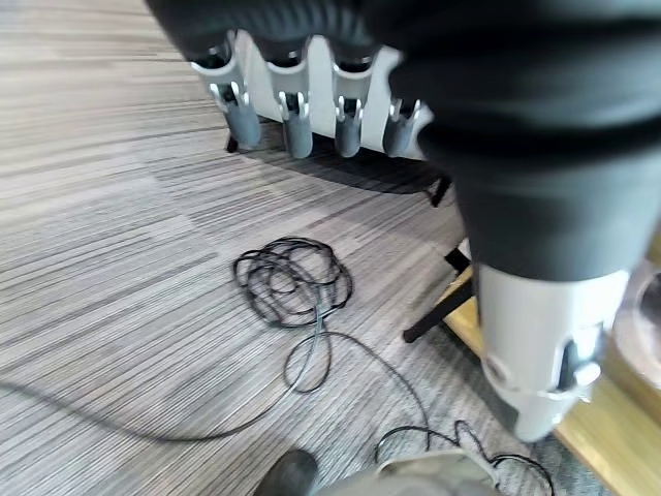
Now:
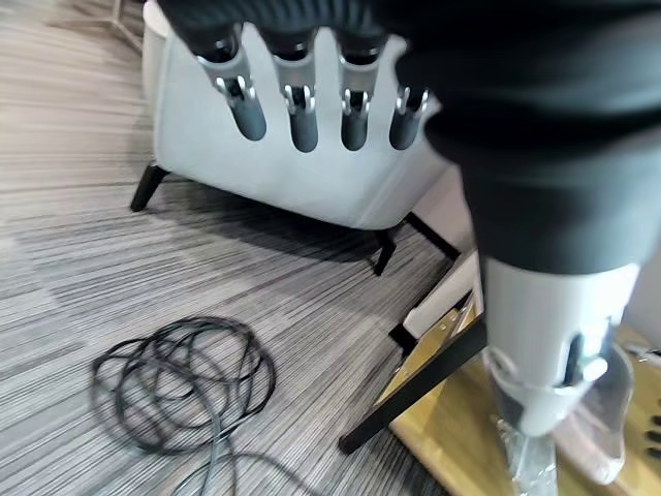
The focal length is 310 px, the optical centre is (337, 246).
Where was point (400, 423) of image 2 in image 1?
[452, 319]
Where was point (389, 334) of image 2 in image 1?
[445, 257]
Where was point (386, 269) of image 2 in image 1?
[443, 200]
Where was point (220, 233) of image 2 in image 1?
[296, 169]
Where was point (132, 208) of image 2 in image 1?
[228, 149]
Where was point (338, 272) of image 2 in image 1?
[398, 203]
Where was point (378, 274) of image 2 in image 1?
[435, 205]
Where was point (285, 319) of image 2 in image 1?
[356, 242]
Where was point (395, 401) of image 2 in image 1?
[452, 300]
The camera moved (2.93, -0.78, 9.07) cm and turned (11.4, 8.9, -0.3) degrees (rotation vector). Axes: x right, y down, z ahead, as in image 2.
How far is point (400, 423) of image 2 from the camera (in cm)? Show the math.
Match in image 1: (452, 319)
Lens distortion: small
With the camera's turn undone = (452, 319) rotated by (-11.4, -8.9, 0.3) degrees = (405, 384)
Shift in y = 384 - 423 = -39 px
Pixels from centre = 384 - 246 = 138 px
Depth = (focal length · move down - pixels from centre · move ahead) / shift = (310 · (-0.78) - 138 · 9.07) / (-39) = (-241.8 - 1251.66) / (-39) = -1493.46 / (-39) = 38.3 cm
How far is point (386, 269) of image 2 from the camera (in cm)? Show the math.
Match in image 1: (443, 200)
Lens distortion: small
With the camera's turn undone = (443, 200) rotated by (-11.4, -8.9, 0.3) degrees = (391, 263)
Shift in y = 263 - 269 = -6 px, too small to triangulate
Estimated depth ≈ 82.5 cm
